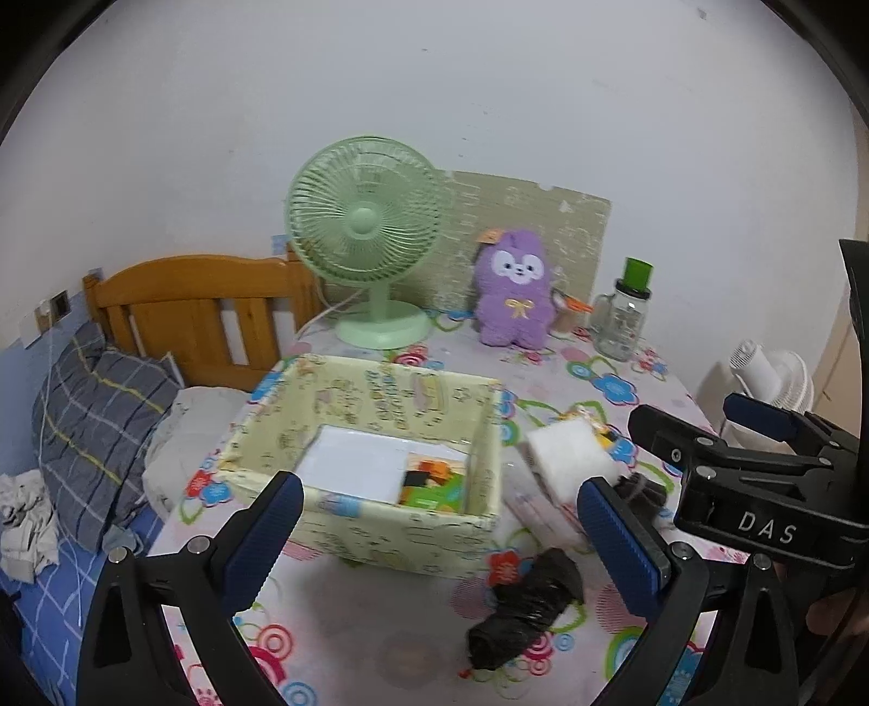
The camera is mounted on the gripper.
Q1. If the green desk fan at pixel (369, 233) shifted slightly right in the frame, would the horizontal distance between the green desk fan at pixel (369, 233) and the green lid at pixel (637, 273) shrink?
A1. yes

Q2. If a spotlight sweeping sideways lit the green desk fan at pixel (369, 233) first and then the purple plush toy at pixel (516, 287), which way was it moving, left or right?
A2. right

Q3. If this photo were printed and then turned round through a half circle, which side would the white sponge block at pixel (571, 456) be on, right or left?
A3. left

